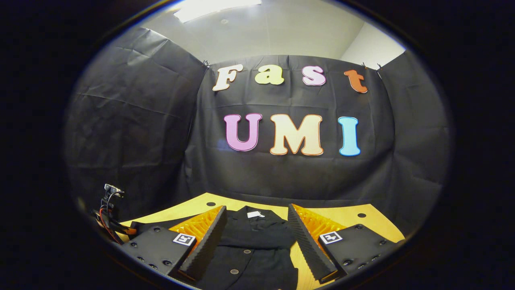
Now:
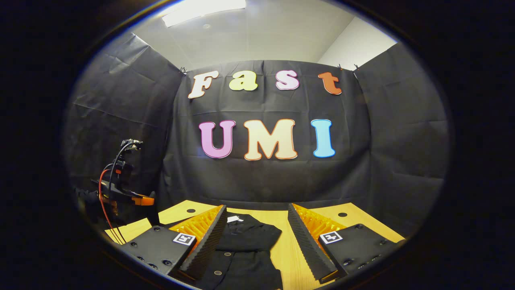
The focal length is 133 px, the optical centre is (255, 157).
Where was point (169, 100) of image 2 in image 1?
[193, 91]
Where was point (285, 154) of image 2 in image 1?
[311, 151]
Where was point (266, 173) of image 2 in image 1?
[290, 169]
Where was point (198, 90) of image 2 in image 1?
[223, 83]
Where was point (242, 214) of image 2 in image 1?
[264, 210]
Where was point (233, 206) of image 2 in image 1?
[255, 200]
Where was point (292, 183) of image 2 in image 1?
[316, 181]
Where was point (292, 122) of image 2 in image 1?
[319, 118]
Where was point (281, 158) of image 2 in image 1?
[306, 154]
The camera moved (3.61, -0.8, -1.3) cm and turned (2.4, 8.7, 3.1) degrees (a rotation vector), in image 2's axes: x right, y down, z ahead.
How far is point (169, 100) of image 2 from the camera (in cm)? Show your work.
In image 1: (193, 91)
Lens distortion: too large to triangulate
Depth ≈ 88.3 cm
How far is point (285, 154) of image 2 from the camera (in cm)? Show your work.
In image 1: (311, 151)
Lens distortion: small
Without the rotation = (311, 151) rotated by (-2.4, -8.7, -3.1) degrees = (288, 154)
Disparity in x = 288 - 285 = 3 px, too small to triangulate
Depth ≈ 88.2 cm
